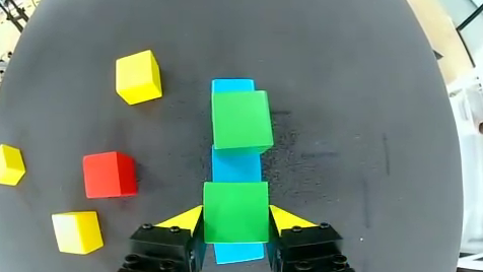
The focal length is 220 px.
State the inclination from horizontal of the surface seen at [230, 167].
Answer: 1 degree.
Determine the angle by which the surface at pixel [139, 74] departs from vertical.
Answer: 86 degrees.
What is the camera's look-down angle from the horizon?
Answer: 76 degrees.
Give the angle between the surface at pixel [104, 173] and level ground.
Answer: 3 degrees.
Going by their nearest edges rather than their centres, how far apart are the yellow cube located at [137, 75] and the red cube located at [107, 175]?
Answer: 4 cm.
